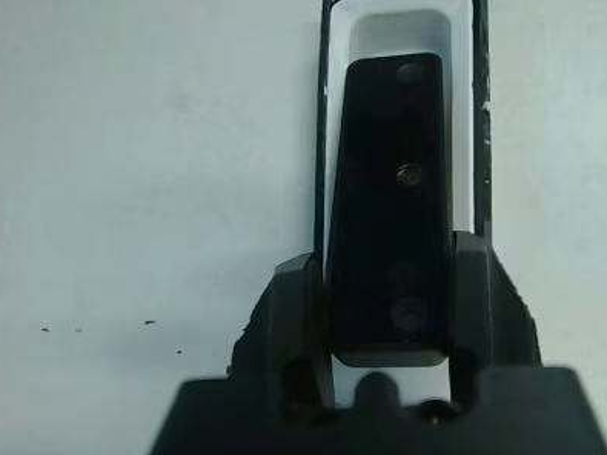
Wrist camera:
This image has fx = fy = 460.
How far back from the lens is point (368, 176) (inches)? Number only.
4.5
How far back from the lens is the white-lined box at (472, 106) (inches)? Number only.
4.9
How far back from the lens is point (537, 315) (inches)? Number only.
5.1
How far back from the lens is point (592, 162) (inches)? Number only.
5.3
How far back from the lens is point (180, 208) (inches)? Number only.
6.6
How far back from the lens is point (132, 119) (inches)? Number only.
7.0
